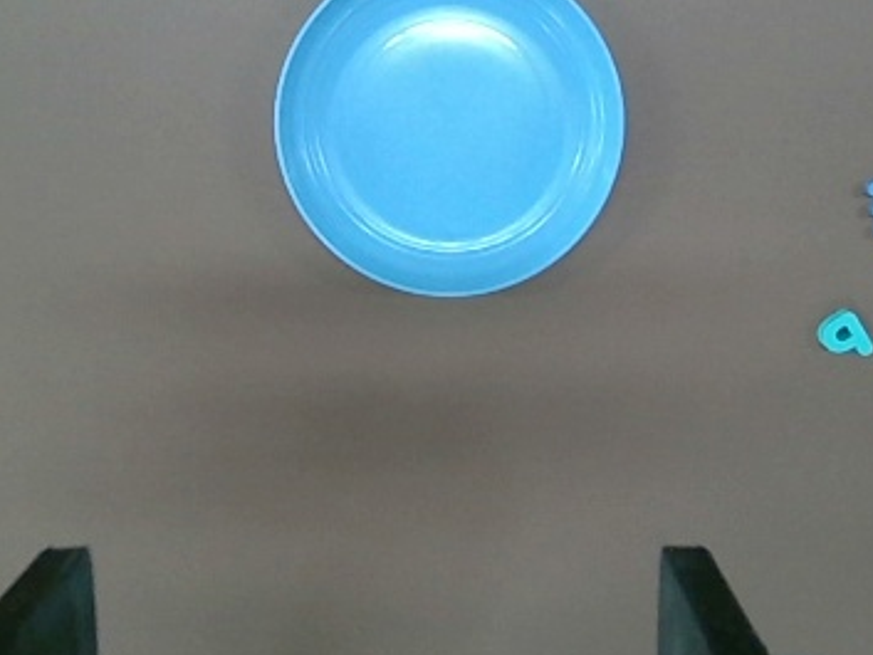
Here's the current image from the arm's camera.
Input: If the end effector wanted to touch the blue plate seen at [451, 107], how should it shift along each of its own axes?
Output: The gripper should go 1.6 cm right, 8.5 cm up and 40.5 cm forward.
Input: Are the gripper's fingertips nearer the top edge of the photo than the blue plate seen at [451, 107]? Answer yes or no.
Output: No.
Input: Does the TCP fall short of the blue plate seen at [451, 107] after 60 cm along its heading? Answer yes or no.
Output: No
